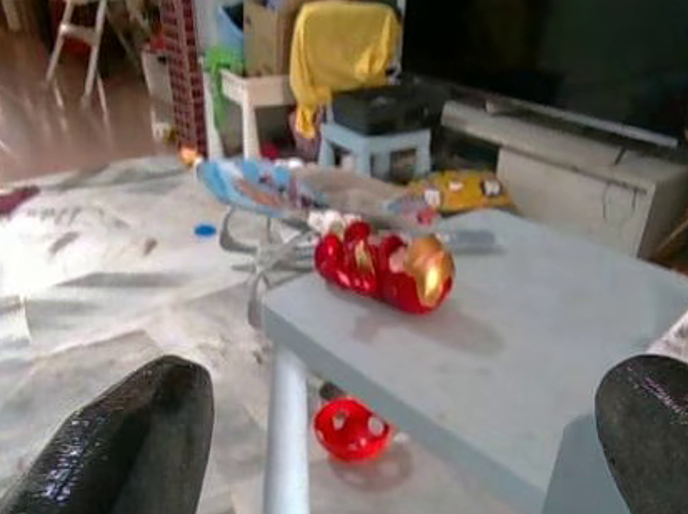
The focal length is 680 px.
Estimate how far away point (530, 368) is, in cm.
79.9
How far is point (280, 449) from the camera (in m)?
1.033
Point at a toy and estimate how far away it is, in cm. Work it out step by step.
Location: (403, 273)
Opposite edges: (316, 253), (452, 280)
Apparent span = sqrt((452 - 316)^2 + (280 - 253)^2) = 139 px
Real span ≈ 19.0 cm
Distance = focal length * real span / apparent span = 680 * 19.0 / 139 = 92.9 cm
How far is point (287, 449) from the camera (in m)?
1.032
